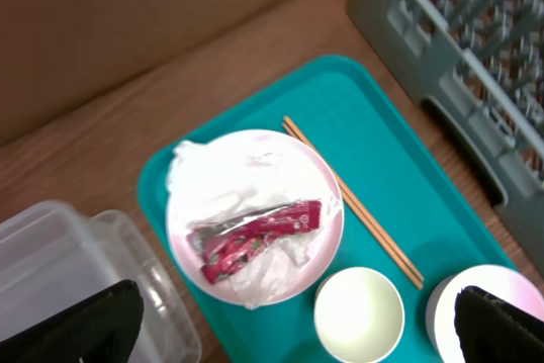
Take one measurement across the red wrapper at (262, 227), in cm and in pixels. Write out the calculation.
Physical size ~ 12.7 cm
Edge pixels: (202, 258), (318, 200)
Size in the image = sqrt((318 - 202)**2 + (258 - 200)**2) = 130 px
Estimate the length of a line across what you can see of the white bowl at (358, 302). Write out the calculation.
Physical size ~ 7.5 cm
Edge pixels: (314, 314), (403, 314)
Size in the image = 403 - 314 = 89 px
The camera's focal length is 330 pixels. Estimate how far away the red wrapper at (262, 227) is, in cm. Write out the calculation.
Depth = focal length * physical size / size in the image = 330 * 12.7 / 130 = 32.2 cm
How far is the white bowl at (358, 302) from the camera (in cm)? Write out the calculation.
Depth = focal length * physical size / size in the image = 330 * 7.5 / 89 = 27.8 cm
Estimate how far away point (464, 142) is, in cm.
37.5
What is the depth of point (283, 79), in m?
0.39
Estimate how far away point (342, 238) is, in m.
0.37
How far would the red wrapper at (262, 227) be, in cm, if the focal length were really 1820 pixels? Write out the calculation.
Depth = focal length * physical size / size in the image = 1820 * 12.7 / 130 = 177.8 cm
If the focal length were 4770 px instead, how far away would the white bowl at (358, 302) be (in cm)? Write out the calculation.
Depth = focal length * physical size / size in the image = 4770 * 7.5 / 89 = 402.0 cm
